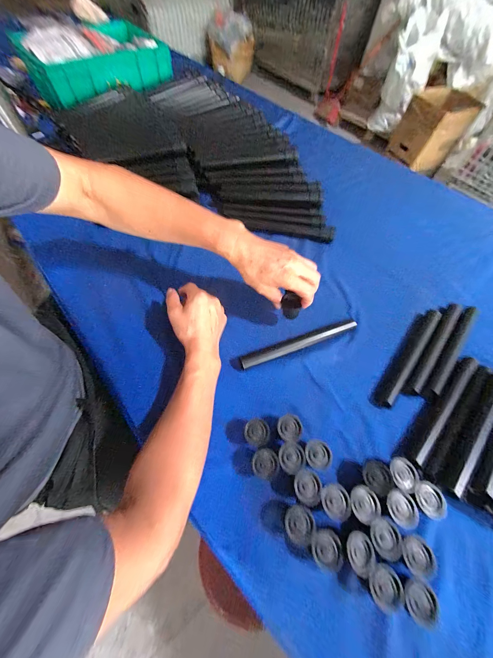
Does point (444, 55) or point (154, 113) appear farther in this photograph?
point (444, 55)

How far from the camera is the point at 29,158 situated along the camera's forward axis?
25.2cm

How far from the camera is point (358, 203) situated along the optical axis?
2.267ft

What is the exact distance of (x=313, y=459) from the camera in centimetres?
31.2

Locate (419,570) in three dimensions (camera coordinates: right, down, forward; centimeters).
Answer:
(19.1, 26.7, 26.3)

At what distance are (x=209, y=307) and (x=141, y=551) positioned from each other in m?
0.291

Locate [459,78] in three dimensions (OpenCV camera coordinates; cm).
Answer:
(153.7, -180.9, 171.2)

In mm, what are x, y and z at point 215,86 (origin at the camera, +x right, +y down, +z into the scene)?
(-96, -757, 742)

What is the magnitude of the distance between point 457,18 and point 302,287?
99.86 inches

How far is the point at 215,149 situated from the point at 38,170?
500 millimetres

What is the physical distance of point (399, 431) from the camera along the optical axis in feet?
1.162

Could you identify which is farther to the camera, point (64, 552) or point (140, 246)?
point (140, 246)

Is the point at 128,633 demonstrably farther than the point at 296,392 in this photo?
Yes

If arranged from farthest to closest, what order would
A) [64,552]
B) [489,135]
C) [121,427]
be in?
[489,135] > [121,427] > [64,552]

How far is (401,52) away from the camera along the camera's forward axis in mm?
1643

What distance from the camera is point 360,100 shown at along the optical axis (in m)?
2.001

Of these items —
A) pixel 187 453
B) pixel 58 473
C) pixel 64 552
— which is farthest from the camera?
pixel 58 473

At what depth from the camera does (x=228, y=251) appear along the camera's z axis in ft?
1.113

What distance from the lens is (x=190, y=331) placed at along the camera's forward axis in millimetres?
360

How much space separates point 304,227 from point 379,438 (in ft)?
1.497

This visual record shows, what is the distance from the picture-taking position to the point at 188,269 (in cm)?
50.7

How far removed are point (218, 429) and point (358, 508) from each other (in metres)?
0.202

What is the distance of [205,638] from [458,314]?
3.545ft
